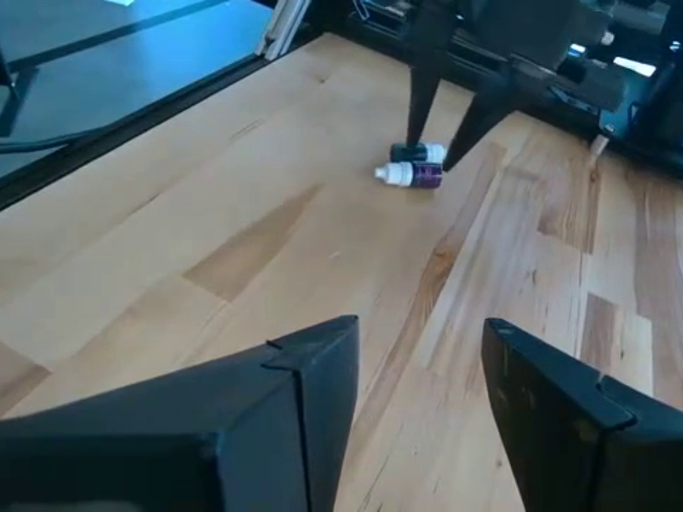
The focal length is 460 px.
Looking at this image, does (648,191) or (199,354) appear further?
(648,191)

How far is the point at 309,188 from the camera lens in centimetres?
31.5

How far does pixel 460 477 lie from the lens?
0.644 ft

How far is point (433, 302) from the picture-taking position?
0.861ft

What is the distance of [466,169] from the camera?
0.364m

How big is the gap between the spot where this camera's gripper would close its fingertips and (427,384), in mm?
128

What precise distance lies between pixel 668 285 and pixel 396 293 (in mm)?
207

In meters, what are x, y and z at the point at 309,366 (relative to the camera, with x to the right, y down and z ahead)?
(-0.005, 0.017, 0.072)

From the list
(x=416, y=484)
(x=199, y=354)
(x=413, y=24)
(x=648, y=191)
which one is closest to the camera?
(x=416, y=484)

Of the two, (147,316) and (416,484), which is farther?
(147,316)

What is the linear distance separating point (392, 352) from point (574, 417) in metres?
0.174

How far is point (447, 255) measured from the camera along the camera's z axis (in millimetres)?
292

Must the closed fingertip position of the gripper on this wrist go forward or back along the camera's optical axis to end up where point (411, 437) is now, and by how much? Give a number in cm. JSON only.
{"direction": "forward", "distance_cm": 9.8}

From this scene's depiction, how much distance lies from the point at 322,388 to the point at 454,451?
15.6 cm

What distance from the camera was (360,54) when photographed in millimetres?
475

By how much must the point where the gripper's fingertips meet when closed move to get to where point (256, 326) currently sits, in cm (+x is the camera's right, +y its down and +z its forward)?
(-6.2, 1.6, 12.6)

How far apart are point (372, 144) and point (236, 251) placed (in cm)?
15.5

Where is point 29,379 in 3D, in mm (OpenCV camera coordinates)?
(-127, 50, 199)

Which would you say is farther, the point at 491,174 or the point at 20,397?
the point at 491,174

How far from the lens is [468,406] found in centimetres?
22.1

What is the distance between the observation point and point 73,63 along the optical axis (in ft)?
5.481

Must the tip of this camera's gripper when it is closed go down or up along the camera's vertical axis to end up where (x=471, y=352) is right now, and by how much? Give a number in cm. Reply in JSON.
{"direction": "down", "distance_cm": 3.3}

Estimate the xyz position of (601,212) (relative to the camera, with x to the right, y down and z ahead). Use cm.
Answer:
(21.1, -3.5, 35.7)

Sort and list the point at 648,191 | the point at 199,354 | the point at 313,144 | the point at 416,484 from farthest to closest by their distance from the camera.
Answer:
1. the point at 648,191
2. the point at 313,144
3. the point at 199,354
4. the point at 416,484

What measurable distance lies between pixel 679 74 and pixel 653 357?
0.281m

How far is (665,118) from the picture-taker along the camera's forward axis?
403mm

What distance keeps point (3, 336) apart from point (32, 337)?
0.011 meters
